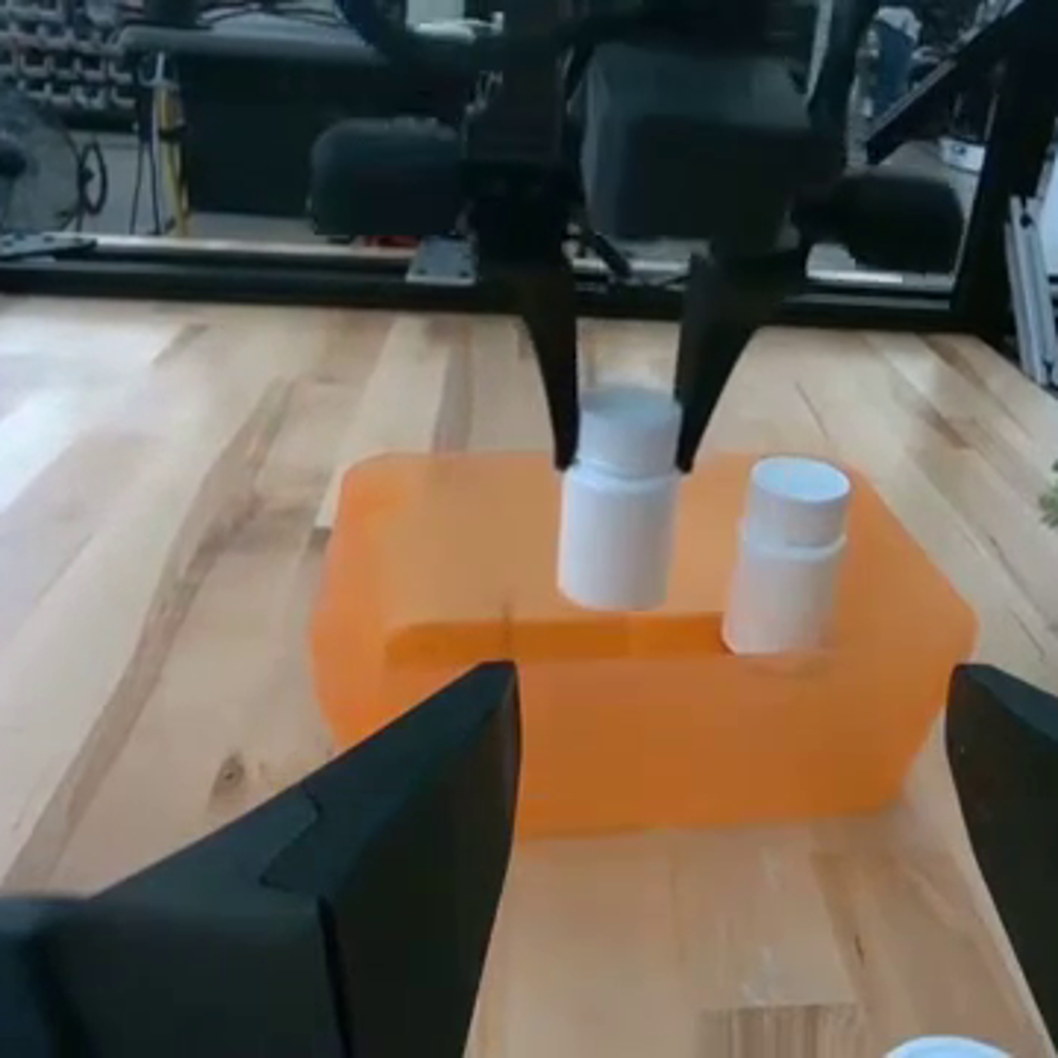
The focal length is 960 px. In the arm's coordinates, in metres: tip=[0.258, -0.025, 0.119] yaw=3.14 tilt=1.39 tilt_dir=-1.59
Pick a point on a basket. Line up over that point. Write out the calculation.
Basket: at (645, 706)
Where the gripper would land: below the picture
Gap right in the picture ~ -0.003 m
Gap up in the picture ~ 0.117 m
Picture right, in the arm's axes = (cos(yaw), sin(yaw)) = (cos(3.14), sin(3.14)) = (-1.000, 0.002)
Picture up, in the arm's axes = (-sin(yaw), cos(yaw)) = (-0.002, -1.000)
Move = gap right * picture right + gap up * picture up = -0.003 * (-1.000, 0.002) + 0.117 * (-0.002, -1.000) = (0.003, -0.117) m
Goal = tip + move = (0.258, -0.025) + (0.003, -0.117) = (0.261, -0.142) m
Distance to move = sqrt(0.003**2 + (-0.117)**2) = 0.117 m
Lined up before the move (within 0.02 m)? 0.117 >= 0.02, so no
